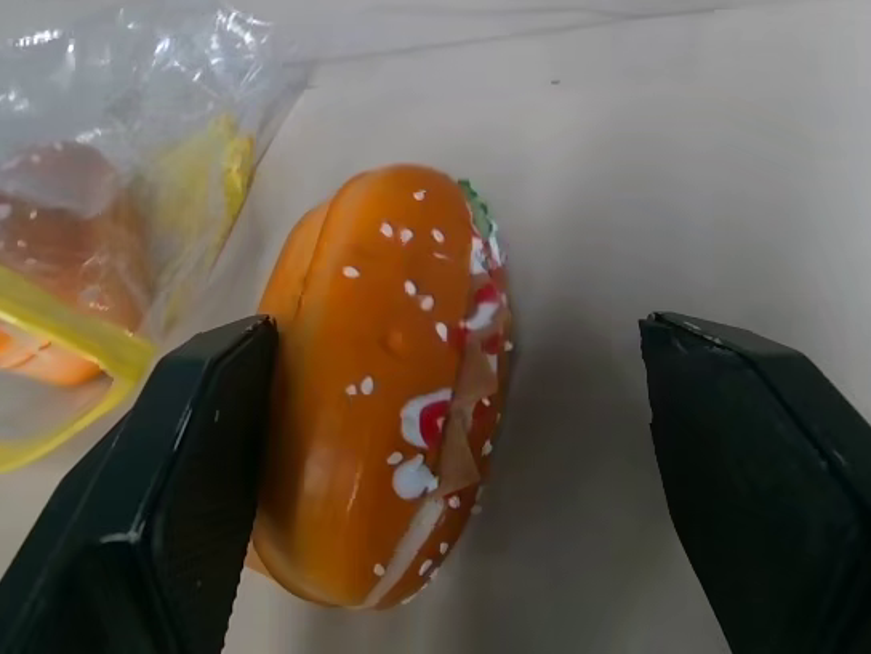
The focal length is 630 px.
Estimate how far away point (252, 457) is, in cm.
8.2
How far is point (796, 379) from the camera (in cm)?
6.7
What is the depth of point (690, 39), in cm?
15.2
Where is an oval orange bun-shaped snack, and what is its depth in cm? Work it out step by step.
Location: (386, 286)
Edge pixels: (376, 608), (390, 166)
Span in the image = sqrt((390 - 376)^2 + (608 - 166)^2) = 442 px
Real span: about 6.7 cm
Depth = focal length * real span / span in the image = 630 * 6.7 / 442 = 9.5 cm
